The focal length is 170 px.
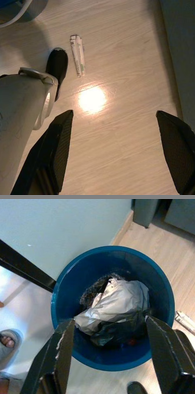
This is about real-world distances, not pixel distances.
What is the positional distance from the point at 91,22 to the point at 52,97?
38.0 cm

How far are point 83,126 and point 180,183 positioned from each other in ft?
2.050

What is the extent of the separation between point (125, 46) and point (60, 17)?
0.831ft

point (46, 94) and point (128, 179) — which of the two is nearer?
point (46, 94)

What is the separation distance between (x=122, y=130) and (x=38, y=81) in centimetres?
54.7

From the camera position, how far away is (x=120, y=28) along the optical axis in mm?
599

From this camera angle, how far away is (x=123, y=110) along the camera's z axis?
0.698 m

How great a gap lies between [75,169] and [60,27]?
58.5 centimetres

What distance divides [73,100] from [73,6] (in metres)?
0.333

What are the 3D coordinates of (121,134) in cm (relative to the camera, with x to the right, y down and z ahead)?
(10.5, 16.4, 73.0)

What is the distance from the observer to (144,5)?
592 millimetres

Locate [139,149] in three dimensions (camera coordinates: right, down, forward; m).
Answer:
(0.194, 0.241, 0.766)

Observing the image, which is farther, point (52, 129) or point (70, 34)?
point (70, 34)

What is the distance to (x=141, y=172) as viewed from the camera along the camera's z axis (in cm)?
80.0

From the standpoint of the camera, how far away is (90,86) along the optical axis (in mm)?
640

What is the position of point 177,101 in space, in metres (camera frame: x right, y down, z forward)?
(0.350, 0.017, 0.715)

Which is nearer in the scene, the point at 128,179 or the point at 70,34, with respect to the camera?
the point at 70,34

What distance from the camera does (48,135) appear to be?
80mm

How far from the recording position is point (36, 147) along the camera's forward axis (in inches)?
2.97

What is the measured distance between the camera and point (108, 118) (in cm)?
69.7

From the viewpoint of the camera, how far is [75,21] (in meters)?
0.566

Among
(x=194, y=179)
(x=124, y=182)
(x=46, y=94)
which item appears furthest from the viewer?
(x=124, y=182)

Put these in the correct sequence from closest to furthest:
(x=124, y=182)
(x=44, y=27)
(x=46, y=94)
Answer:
(x=46, y=94)
(x=44, y=27)
(x=124, y=182)
